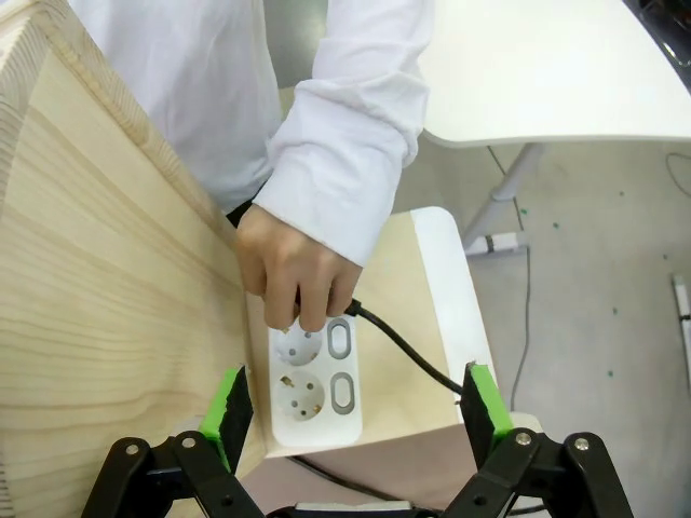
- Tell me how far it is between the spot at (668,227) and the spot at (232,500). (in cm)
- 200.2 cm
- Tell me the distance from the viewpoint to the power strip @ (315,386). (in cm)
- 28.6 cm
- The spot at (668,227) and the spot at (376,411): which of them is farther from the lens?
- the spot at (668,227)
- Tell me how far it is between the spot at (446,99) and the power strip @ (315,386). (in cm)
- 39.8 cm
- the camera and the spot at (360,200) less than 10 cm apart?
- no
